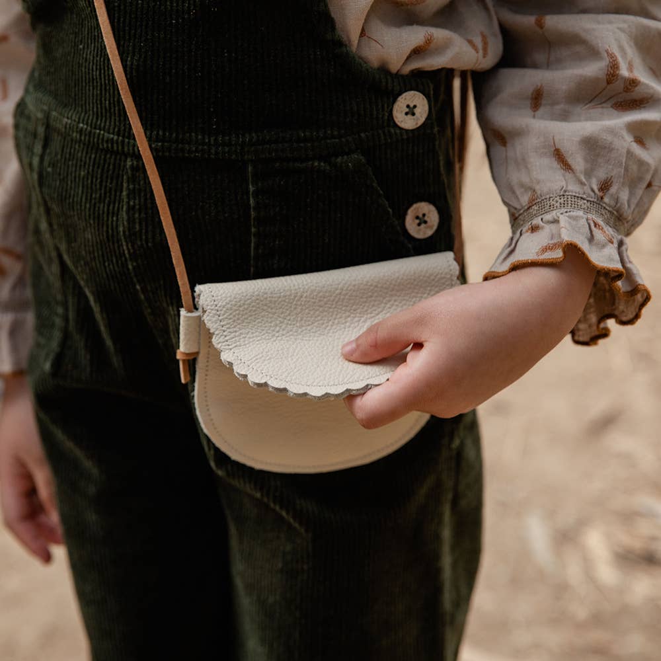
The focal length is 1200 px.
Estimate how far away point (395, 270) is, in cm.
57.4
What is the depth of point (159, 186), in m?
0.549
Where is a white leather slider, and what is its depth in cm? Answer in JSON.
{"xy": [189, 331], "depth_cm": 56.4}
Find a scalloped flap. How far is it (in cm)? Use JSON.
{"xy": [316, 322], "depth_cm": 57.2}
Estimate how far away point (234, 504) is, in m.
0.650
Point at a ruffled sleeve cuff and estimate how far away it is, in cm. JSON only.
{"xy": [595, 246], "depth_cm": 54.3}
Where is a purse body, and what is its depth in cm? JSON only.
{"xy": [303, 362], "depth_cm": 55.8}
